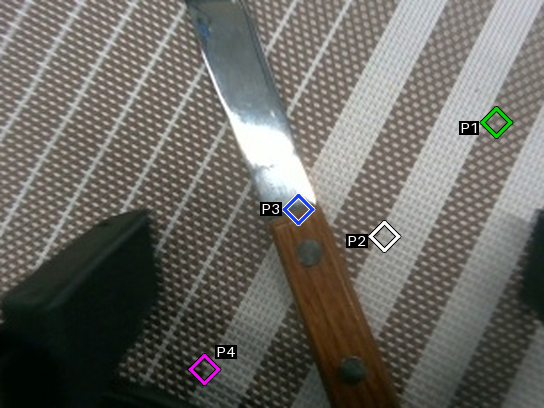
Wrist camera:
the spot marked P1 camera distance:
9.5 cm
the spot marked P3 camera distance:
9.1 cm
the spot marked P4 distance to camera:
9.8 cm
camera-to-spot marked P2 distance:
9.6 cm
